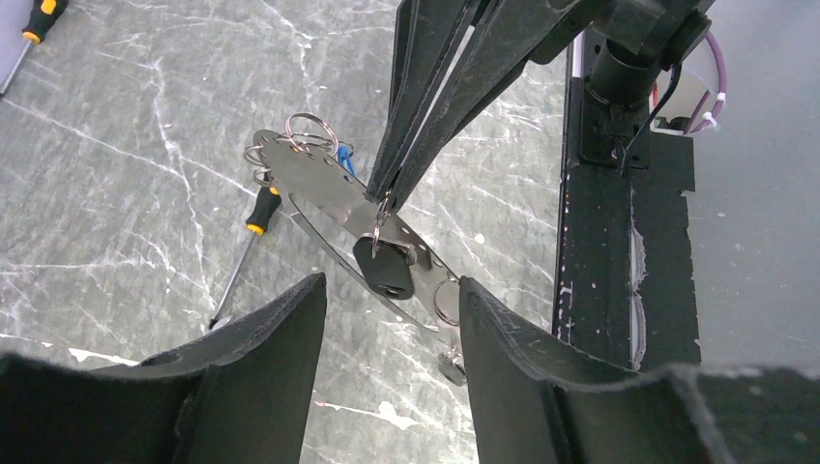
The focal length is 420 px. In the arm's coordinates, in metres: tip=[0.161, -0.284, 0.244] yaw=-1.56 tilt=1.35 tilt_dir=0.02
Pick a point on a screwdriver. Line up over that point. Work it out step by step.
Screwdriver: at (269, 200)
Going straight down, the gripper lands at: (393, 288)
Error right in the picture ≈ -0.149 m
Error up in the picture ≈ 0.165 m
Picture right, in the arm's axes = (cos(yaw), sin(yaw)) = (cos(-1.56), sin(-1.56)) = (0.011, -1.000)
Picture up, in the arm's axes = (-sin(yaw), cos(yaw)) = (1.000, 0.011)
Move = error right × picture right + error up × picture up = -0.149 × (0.011, -1.000) + 0.165 × (1.000, 0.011) = (0.163, 0.151) m
Target = tip + move = (0.161, -0.284) + (0.163, 0.151) = (0.324, -0.133) m
Length of the move = √(0.163² + 0.151²) = 0.222 m
Lined up before moving (within 0.02 m)? 0.222 ≥ 0.02, so no
